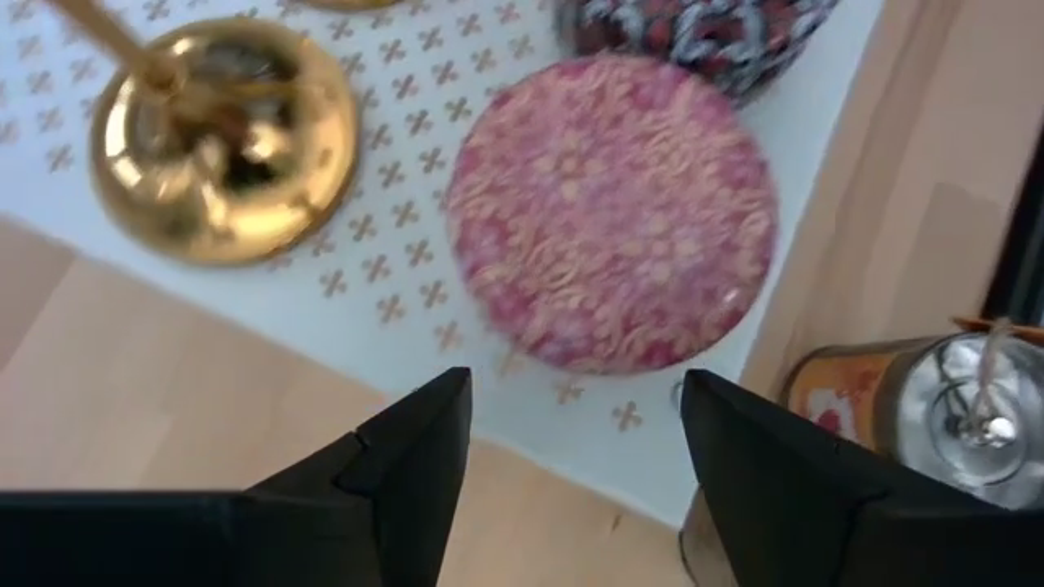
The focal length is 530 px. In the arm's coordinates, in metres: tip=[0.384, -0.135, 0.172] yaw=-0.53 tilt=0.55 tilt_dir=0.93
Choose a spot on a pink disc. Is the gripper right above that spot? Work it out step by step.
Pink disc: at (612, 212)
Spot straight below the gripper: (561, 393)
Error right in the picture ~ 0.005 m
Error up in the picture ~ 0.032 m
Picture right, in the arm's axes = (cos(yaw), sin(yaw)) = (cos(-0.53), sin(-0.53)) = (0.863, -0.506)
Picture up, in the arm's axes = (-sin(yaw), cos(yaw)) = (0.506, 0.863)
Move = error right * picture right + error up * picture up = 0.005 * (0.863, -0.506) + 0.032 * (0.506, 0.863) = (0.021, 0.025) m
New position = tip + move = (0.384, -0.135) + (0.021, 0.025) = (0.405, -0.110) m
Length of the move = sqrt(0.021**2 + 0.025**2) = 0.033 m
Lined up (within 0.02 m)? 0.033 >= 0.02, so no
